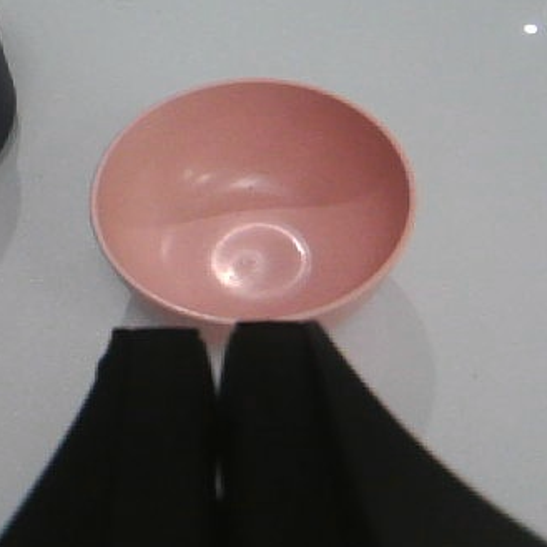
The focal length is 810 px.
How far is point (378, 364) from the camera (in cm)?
34.8
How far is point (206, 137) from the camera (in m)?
0.402
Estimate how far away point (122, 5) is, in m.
0.545
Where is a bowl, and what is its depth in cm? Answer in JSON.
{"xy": [253, 200], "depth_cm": 40.6}
